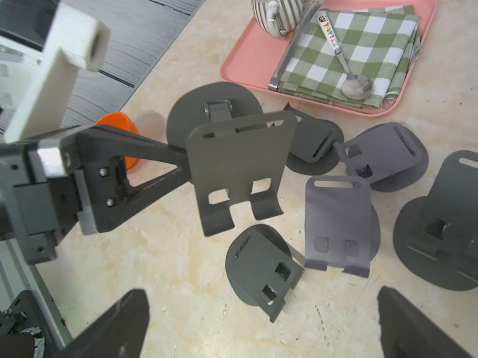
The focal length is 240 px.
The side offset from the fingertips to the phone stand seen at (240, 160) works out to 17 millimetres to the left.
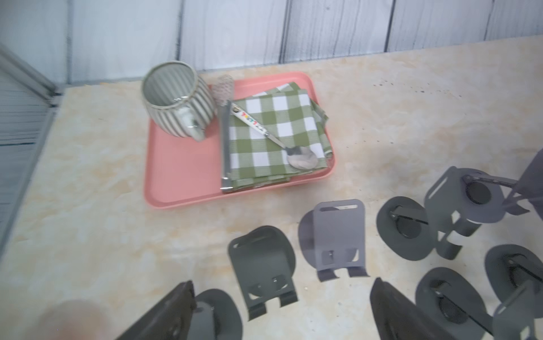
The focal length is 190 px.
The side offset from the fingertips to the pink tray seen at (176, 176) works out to 163 millimetres to the left.
